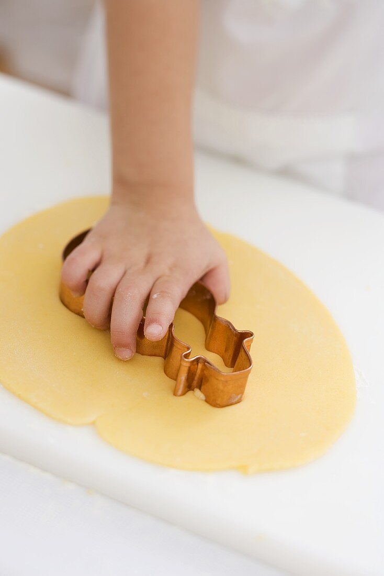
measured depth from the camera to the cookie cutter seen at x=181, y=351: 395mm
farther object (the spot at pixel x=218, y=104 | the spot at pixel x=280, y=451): the spot at pixel x=218, y=104
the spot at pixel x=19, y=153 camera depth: 529mm
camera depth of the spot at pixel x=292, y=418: 395mm
